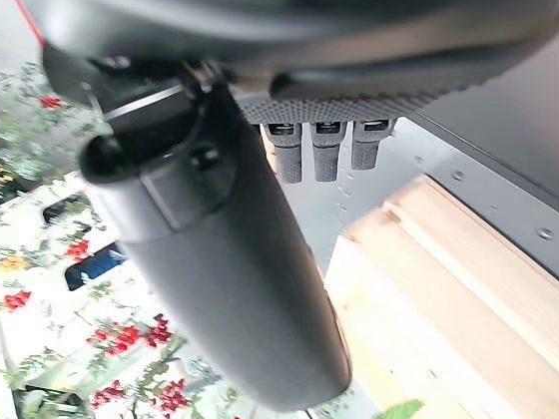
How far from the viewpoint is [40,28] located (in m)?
0.049

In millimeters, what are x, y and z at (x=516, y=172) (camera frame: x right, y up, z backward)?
(238, 38, -294)

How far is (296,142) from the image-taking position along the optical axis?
0.146 m

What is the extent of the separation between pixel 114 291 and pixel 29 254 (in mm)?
328

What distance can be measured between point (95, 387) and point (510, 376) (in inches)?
39.25

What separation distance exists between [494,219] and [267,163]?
343 millimetres

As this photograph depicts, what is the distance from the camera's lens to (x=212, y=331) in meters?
0.073

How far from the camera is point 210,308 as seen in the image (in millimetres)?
69

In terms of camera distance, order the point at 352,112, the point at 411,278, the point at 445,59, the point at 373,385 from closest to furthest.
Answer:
the point at 445,59
the point at 352,112
the point at 411,278
the point at 373,385

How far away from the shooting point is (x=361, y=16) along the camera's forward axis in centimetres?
4.5

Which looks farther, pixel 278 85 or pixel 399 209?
pixel 399 209

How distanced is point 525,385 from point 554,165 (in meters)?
0.213

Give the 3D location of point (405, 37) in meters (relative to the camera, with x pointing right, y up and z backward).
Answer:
(0.020, 0.028, -0.048)

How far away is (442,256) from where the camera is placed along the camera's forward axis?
32.0 centimetres

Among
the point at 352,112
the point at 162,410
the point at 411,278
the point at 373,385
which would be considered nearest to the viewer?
the point at 352,112

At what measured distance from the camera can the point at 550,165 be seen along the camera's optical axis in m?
0.294

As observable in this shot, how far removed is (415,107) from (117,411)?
1.080 meters

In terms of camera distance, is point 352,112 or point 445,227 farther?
point 445,227

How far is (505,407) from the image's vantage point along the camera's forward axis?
0.801 feet

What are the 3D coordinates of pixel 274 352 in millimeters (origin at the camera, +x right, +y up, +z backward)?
(-1, -37, -78)

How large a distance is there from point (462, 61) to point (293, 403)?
0.318ft

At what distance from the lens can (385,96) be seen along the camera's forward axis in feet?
0.221
